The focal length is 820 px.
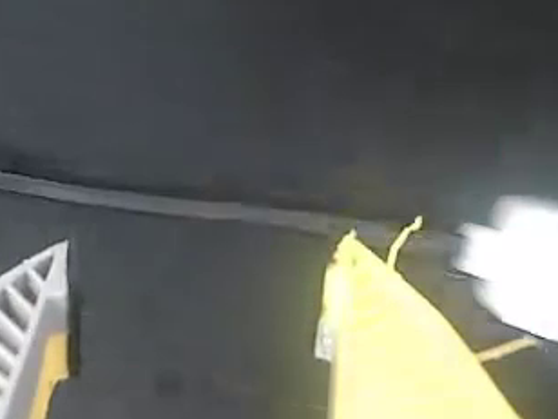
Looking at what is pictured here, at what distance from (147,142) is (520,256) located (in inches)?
3.69

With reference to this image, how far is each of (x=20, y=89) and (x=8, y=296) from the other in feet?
0.291

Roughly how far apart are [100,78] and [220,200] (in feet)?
0.134

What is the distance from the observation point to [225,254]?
0.202 m

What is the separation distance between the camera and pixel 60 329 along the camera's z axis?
0.114 meters

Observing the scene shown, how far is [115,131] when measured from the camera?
0.632ft

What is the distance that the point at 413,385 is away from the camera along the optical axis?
0.334 ft

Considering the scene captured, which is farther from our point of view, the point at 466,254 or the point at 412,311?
the point at 466,254

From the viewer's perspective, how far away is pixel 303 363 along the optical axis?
210 mm

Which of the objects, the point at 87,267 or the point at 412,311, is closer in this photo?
the point at 412,311

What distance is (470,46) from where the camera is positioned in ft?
0.655

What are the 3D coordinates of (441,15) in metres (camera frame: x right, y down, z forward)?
(0.037, -0.045, 0.197)

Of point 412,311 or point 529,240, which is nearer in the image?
point 412,311

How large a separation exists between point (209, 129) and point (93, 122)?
0.028m

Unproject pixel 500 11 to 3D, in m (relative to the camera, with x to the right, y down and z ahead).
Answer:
(0.051, -0.046, 0.199)

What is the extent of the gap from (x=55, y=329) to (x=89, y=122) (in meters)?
0.088

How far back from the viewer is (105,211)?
0.196m

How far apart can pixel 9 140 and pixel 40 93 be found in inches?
0.54

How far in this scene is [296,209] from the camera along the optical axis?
202 mm

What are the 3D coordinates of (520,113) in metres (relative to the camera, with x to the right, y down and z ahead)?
(0.056, -0.023, 0.204)

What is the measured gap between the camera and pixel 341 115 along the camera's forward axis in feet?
0.652
